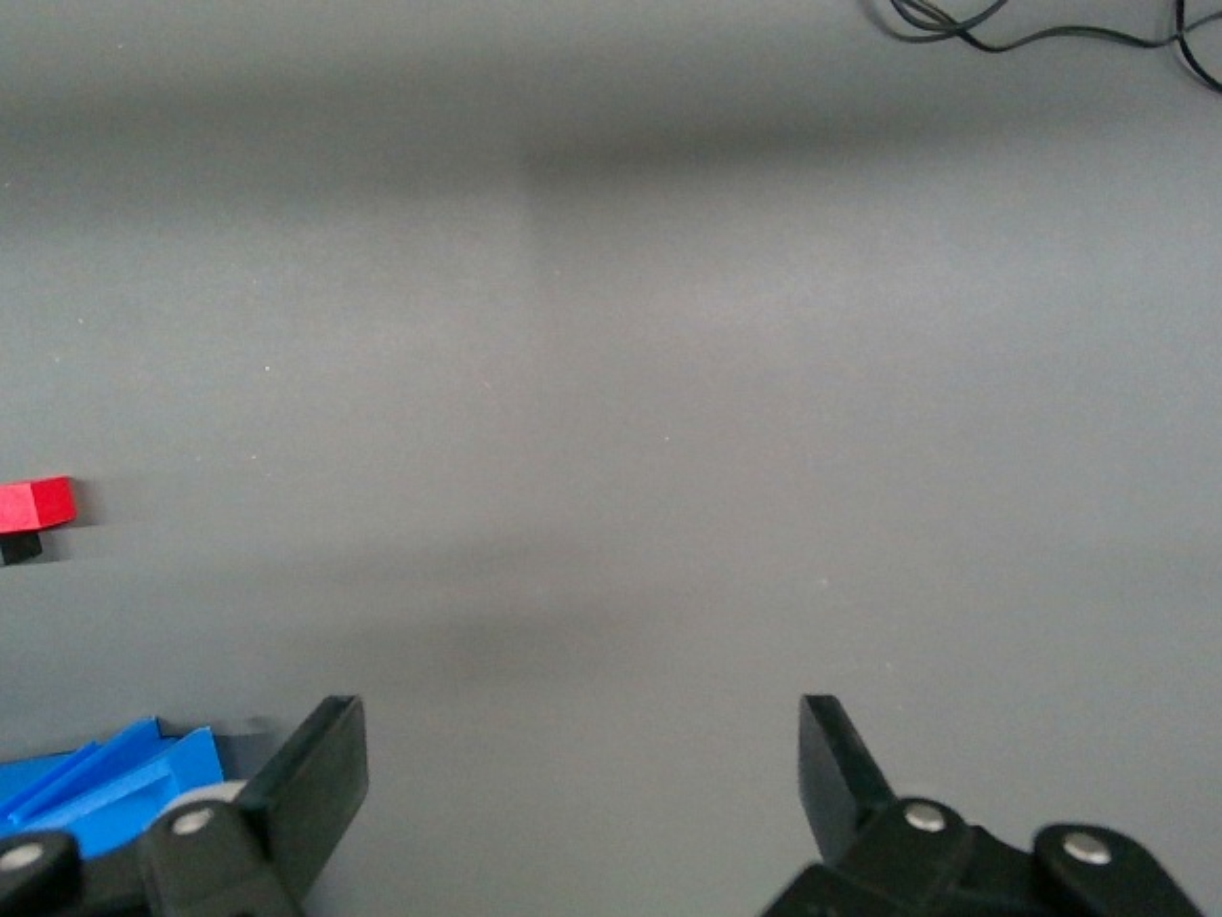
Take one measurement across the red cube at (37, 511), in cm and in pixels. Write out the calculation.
Physical size ≈ 4.1 cm
Opposite edges: (33, 479), (40, 532)
Size in pixels = √((40 - 33)² + (532 - 479)²) = 53 px
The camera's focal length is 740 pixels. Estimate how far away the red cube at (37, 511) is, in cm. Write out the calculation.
Distance from the camera = focal length · physical size / size in pixels = 740 · 4.1 / 53 = 57.2 cm
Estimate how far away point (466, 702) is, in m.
0.598
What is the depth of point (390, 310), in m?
0.552
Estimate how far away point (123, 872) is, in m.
0.102
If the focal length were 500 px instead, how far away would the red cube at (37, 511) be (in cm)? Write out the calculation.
Distance from the camera = focal length · physical size / size in pixels = 500 · 4.1 / 53 = 38.7 cm
